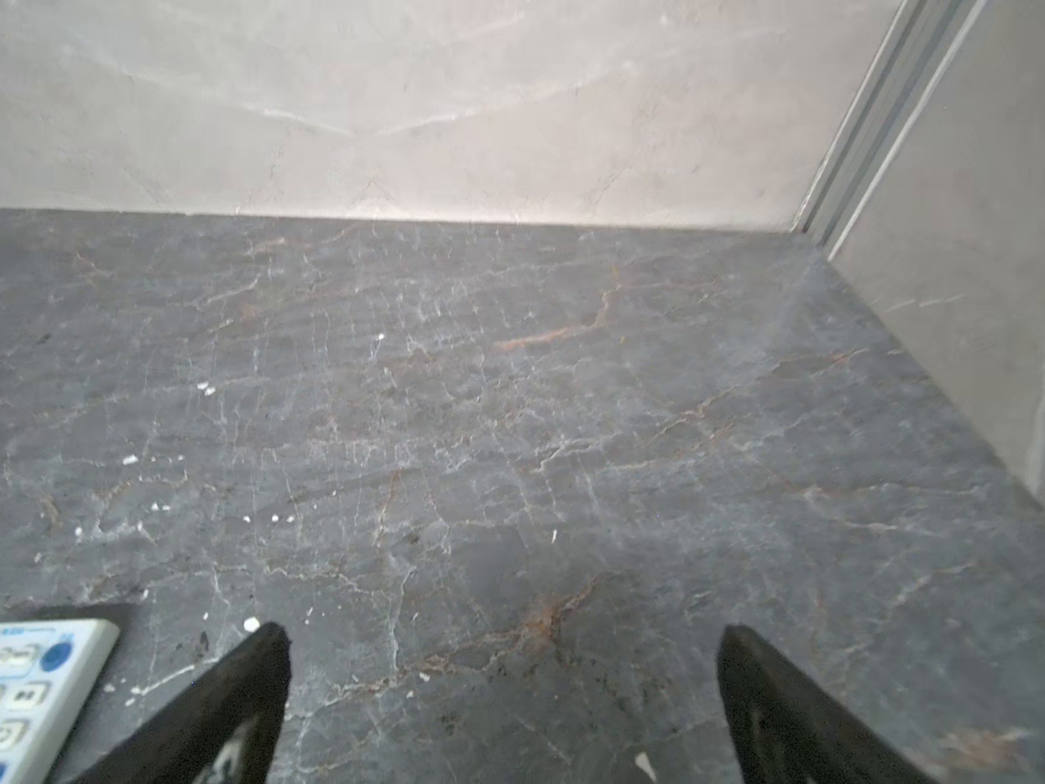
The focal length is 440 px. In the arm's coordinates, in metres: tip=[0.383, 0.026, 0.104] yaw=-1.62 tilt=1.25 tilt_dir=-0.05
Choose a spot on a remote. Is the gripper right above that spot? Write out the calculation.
Remote: pixel (1, 700)
Where the gripper would land: (495, 736)
Gap right in the picture ≈ -0.176 m
Gap up in the picture ≈ 0.007 m
Picture right, in the arm's axes = (cos(yaw), sin(yaw)) = (cos(-1.62), sin(-1.62)) = (-0.049, -0.999)
Picture up, in the arm's axes = (-sin(yaw), cos(yaw)) = (0.999, -0.049)
Move = gap right · picture right + gap up · picture up = -0.176 · (-0.049, -0.999) + 0.007 · (0.999, -0.049) = (0.016, 0.175) m
New position = tip + move = (0.383, 0.026) + (0.016, 0.175) = (0.399, 0.201) m
Length of the move = √(0.016² + 0.175²) = 0.176 m
Lined up (within 0.02 m)? 0.176 ≥ 0.02, so no
